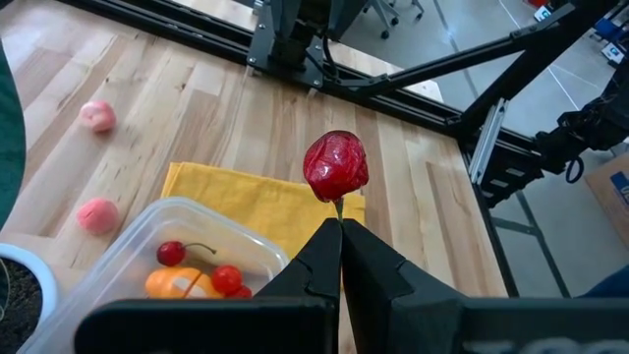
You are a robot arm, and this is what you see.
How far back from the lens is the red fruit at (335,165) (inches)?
3.9

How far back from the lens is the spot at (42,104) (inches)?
13.6

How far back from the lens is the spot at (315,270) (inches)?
2.7

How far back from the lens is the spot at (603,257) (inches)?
85.2

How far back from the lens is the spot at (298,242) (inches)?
14.1

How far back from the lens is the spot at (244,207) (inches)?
14.0

